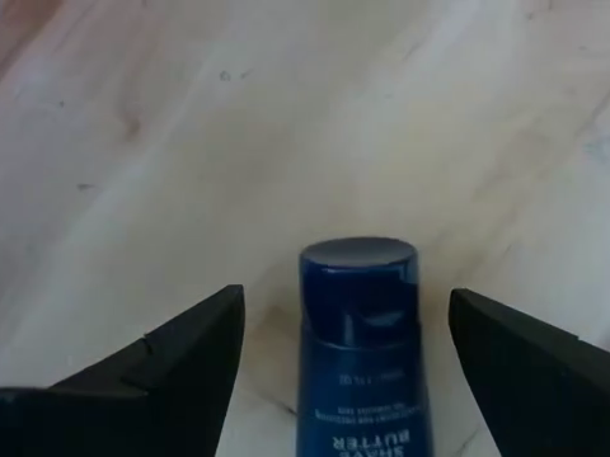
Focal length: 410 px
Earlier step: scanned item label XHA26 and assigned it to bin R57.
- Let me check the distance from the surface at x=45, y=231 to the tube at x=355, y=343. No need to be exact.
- about 4 inches
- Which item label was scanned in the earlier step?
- XHA26
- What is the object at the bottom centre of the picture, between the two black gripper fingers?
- A dark blue bottle or tube
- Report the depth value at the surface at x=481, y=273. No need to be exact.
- about 5 inches
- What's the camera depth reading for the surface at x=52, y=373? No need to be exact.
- about 5 inches
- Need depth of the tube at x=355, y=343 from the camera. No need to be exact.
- about 4 inches
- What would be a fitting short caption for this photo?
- Gripper closing in on a shave butter container
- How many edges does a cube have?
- A cube has twelve edges.
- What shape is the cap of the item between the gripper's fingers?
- It is a short cylinder with a flat, round top.
